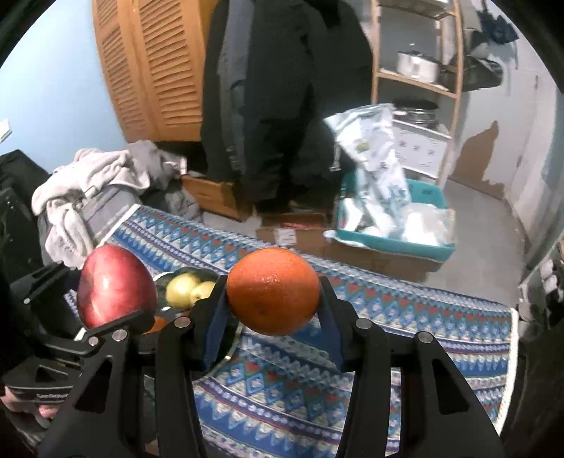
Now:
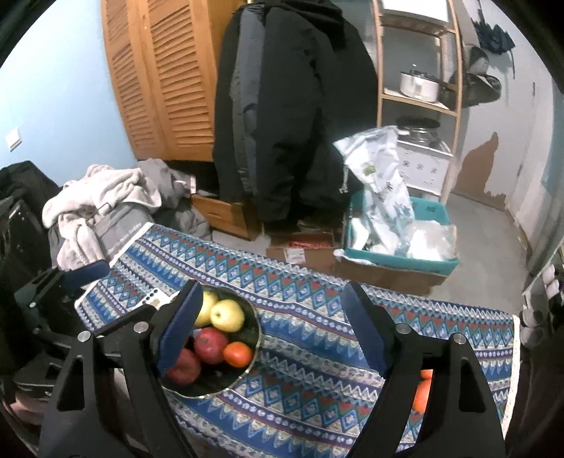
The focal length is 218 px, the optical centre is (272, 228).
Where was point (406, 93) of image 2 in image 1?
[404, 72]
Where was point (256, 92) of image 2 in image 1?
[244, 68]
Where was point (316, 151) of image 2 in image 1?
[306, 128]
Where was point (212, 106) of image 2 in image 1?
[200, 85]
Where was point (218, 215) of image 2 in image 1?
[207, 196]
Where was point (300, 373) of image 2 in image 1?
[284, 361]
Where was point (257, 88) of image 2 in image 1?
[245, 64]
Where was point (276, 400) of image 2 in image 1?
[258, 389]
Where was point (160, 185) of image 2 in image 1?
[149, 166]
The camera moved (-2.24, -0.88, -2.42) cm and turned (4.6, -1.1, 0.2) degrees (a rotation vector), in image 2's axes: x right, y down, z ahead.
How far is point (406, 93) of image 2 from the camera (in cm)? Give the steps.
Same point in image 1: (404, 72)
Lens distortion: too large to triangulate
Estimated depth ≈ 53.7 cm
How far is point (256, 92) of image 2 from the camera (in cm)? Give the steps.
Same point in image 1: (244, 68)
Lens distortion: too large to triangulate
Estimated depth ≈ 50.4 cm
